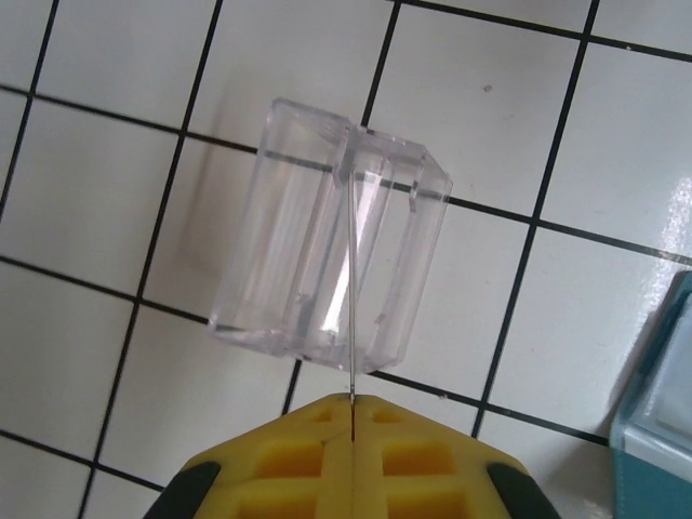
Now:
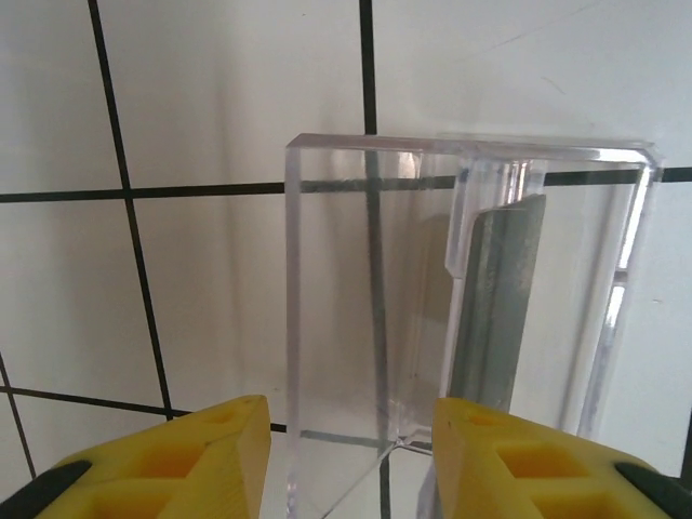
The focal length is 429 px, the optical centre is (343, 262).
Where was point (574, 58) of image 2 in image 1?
[471, 142]
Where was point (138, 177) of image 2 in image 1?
[196, 125]
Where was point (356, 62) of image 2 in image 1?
[362, 106]
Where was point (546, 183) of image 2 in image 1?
[445, 201]
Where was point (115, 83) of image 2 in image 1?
[207, 65]
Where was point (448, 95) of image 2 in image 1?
[406, 139]
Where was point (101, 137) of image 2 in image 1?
[180, 92]
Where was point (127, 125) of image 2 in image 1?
[203, 92]
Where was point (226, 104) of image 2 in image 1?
[277, 102]
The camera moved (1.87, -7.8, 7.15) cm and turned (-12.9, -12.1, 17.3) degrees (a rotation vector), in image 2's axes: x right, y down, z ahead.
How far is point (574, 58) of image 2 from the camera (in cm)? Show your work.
Match in image 1: (471, 142)
Lens distortion: small
With the camera's turn undone = (471, 142) rotated by (12.9, 12.1, -17.3) degrees = (530, -43)
Parallax in y = -43 - 58 = -101 px
Pixels from centre = -43 - 262 = -305 px
Depth = (focal length * move down - pixels from centre * move ahead) / parallax = (429 * (-7.8) - (-305) * 7.15) / (-101) = (-3346.2 - (-2180.75)) / (-101) = -1165.45 / (-101) = 11.5 cm
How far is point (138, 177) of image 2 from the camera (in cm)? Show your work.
Match in image 1: (196, 125)
Lens distortion: small
With the camera's turn undone = (196, 125) rotated by (12.9, 12.1, -17.3) degrees = (233, 62)
Parallax in y = 62 - 177 = -115 px
Pixels from centre = 62 - 262 = -200 px
Depth = (focal length * move down - pixels from centre * move ahead) / parallax = (429 * (-7.8) - (-200) * 7.15) / (-115) = (-3346.2 - (-1430)) / (-115) = -1916.2 / (-115) = 16.7 cm
